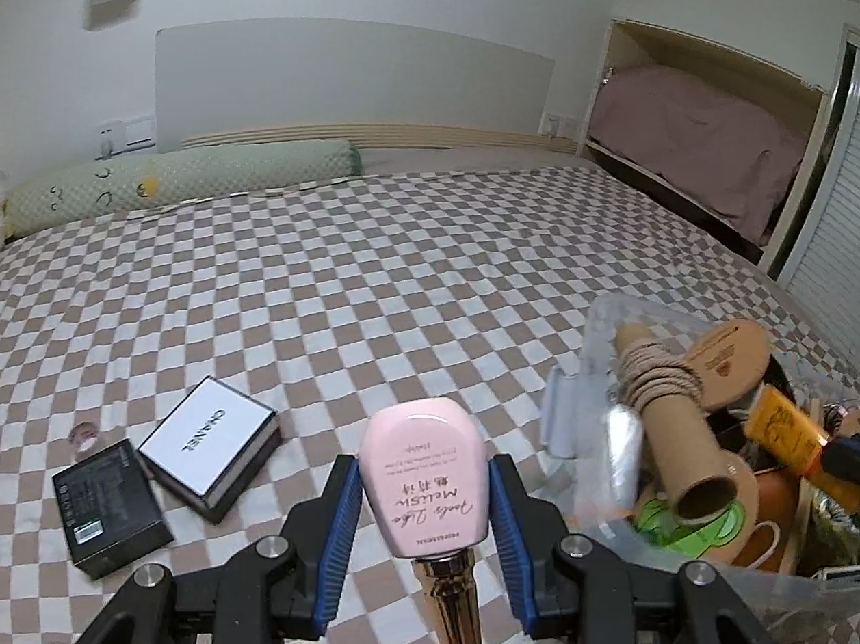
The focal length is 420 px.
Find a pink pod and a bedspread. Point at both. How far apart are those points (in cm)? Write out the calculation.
Pink pod: pixel (422, 451), depth ≈ 10.7 cm
Bedspread: pixel (334, 303), depth ≈ 58.7 cm
Gap in the image plane ≈ 16.0 cm
Depth gap = 58.7 − 10.7 = 48.0 cm
Straight-line distance = √(gap in the image plane² + depth gap²) = √(16.0² + 48.0²) = 50.6 cm
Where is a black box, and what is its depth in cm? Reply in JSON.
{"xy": [110, 513], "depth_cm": 27.4}
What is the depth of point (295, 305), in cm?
57.0
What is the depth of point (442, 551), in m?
0.10
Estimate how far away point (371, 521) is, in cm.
36.1
